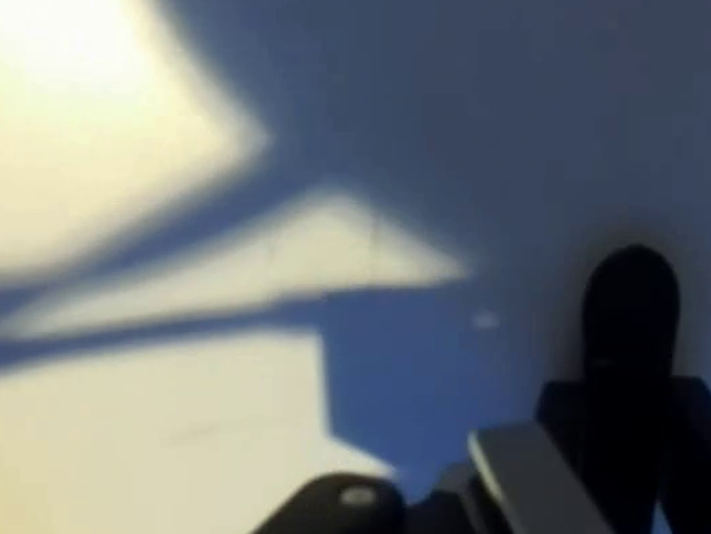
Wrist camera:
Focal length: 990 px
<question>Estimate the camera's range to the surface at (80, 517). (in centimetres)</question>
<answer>17.3 centimetres</answer>
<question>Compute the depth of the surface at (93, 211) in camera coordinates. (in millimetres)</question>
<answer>151 millimetres</answer>
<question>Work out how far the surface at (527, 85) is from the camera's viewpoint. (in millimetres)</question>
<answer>143 millimetres</answer>
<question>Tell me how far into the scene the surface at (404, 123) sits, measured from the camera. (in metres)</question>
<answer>0.145 metres</answer>
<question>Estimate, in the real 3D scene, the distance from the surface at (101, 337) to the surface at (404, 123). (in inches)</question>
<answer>2.3 inches</answer>
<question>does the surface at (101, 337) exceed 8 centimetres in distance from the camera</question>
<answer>yep</answer>
